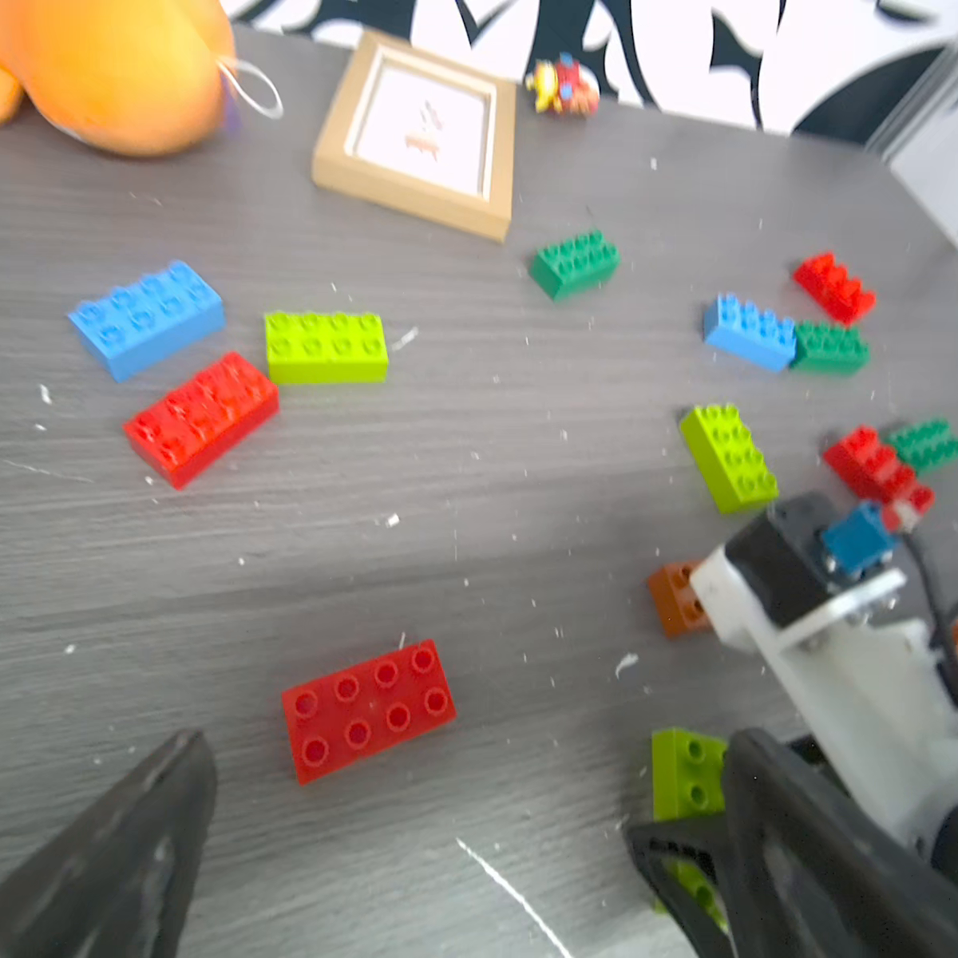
Counting pixel columns from the left edge, does the lime brick @ column 325, row 347 come before the middle column?
Answer:
yes
Would it be wrong to deny that the blue brick @ column 165, row 310 is to the left of the lime brick @ column 325, row 347, from the camera's perspective?
Answer:
yes
Would the orange-brown brick @ column 681, row 613 have to shift right in the image to move horizontally toward the blue brick @ column 165, row 310?
Answer:
no
Scanning the photo from top to bottom, which of the orange-brown brick @ column 681, row 613 or the lime brick @ column 325, row 347 would you reach first?
Answer:
the lime brick
